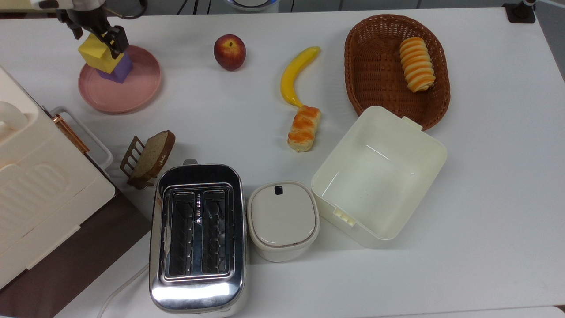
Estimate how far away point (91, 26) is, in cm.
77.2
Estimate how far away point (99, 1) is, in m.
0.728
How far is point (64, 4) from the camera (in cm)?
70.0
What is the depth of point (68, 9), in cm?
73.4
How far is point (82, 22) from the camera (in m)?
0.760
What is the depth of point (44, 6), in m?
0.696
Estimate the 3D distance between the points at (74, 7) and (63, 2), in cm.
2.0
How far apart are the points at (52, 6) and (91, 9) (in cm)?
6.4
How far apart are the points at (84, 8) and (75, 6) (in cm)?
1.5
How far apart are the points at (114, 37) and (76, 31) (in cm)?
12.6
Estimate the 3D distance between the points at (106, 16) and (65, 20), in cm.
11.9
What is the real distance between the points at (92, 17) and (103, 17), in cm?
2.5
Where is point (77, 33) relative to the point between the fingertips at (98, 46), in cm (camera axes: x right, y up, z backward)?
-3.7, 2.1, 2.2
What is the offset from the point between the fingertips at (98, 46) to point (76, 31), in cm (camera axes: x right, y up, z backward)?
-3.4, 2.4, 3.2
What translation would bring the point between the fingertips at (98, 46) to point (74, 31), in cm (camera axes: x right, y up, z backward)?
-3.5, 2.2, 3.6
